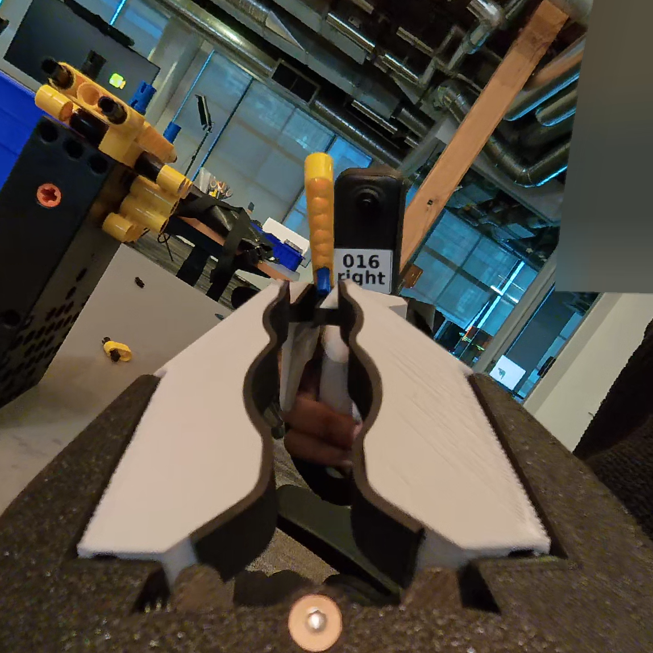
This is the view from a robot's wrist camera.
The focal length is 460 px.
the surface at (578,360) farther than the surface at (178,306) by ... 2328 mm
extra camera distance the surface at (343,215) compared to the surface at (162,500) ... 223 mm
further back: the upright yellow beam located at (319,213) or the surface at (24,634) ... the upright yellow beam located at (319,213)
